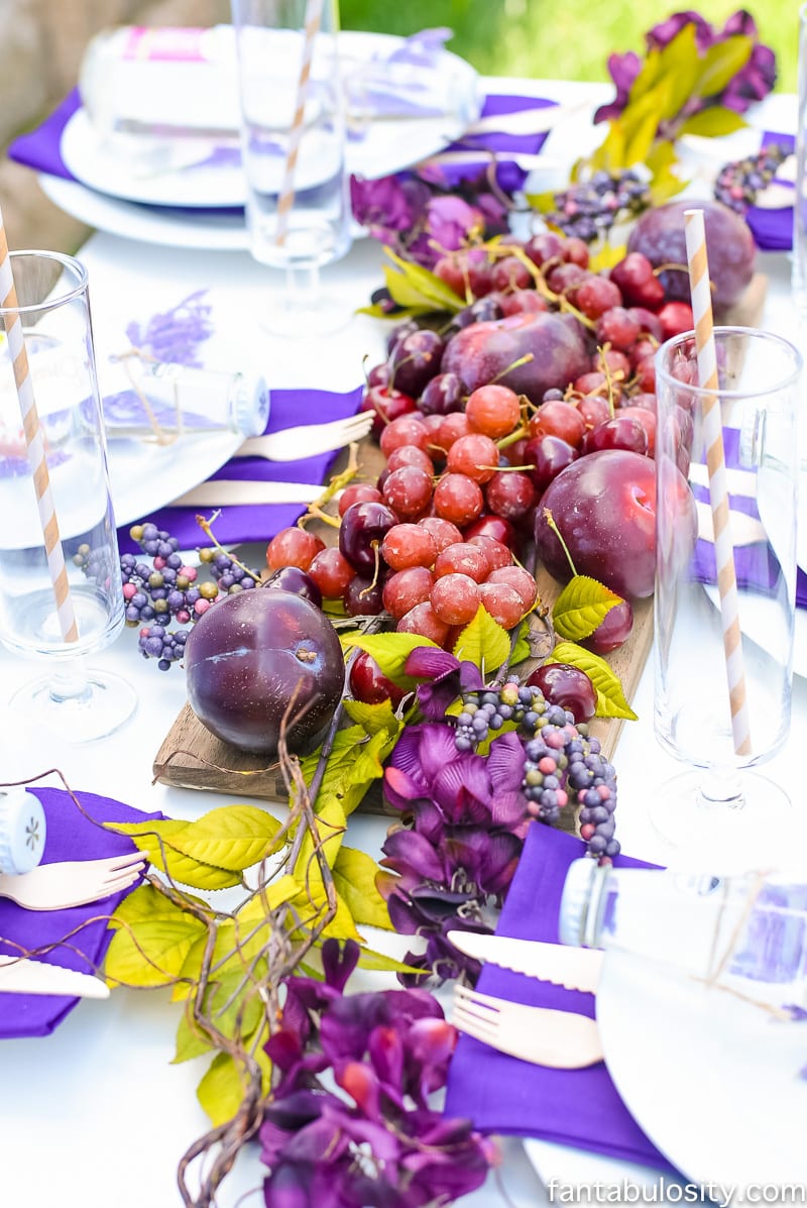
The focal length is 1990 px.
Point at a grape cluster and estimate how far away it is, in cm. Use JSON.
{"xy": [549, 759], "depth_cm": 79.4}
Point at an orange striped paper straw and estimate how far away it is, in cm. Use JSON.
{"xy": [717, 475], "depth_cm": 76.9}
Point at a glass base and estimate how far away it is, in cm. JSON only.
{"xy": [722, 820], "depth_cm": 82.7}
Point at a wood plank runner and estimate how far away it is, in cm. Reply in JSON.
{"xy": [264, 782], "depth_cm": 85.7}
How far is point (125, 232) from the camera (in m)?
1.26
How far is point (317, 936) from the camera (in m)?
0.75
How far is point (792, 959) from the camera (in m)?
0.70
